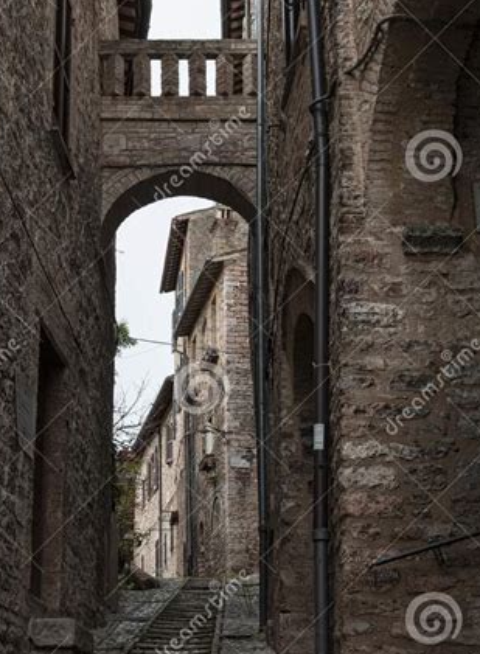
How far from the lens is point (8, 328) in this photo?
8655 millimetres

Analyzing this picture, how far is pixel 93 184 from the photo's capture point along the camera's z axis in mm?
13849

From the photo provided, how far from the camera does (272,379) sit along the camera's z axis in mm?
10958

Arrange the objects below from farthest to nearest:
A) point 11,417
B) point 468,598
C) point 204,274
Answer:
point 204,274, point 11,417, point 468,598

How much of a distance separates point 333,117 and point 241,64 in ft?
27.6

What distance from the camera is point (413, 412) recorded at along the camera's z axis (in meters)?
6.60

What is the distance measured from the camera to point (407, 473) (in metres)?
6.55

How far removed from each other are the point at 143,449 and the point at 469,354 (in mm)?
33423

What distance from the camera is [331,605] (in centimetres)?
682

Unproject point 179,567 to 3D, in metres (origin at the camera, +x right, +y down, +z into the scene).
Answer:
(-1.51, 5.98, 31.13)

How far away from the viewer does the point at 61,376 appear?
36.8ft

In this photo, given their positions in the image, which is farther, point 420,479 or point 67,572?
point 67,572

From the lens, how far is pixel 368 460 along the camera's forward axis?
6549mm

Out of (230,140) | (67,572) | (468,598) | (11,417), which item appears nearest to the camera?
(468,598)

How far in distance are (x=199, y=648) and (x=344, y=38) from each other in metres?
5.83

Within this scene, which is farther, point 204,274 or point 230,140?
point 204,274

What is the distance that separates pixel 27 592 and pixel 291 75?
438 centimetres

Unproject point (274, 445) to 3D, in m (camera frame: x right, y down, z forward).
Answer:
(0.29, 1.00, 10.63)

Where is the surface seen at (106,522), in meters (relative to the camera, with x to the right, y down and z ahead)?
(-1.54, 2.26, 14.44)

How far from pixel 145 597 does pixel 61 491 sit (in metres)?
6.73

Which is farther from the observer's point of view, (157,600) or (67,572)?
(157,600)

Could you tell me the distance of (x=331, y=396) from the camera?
7.02 m

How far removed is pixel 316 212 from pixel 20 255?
277 centimetres
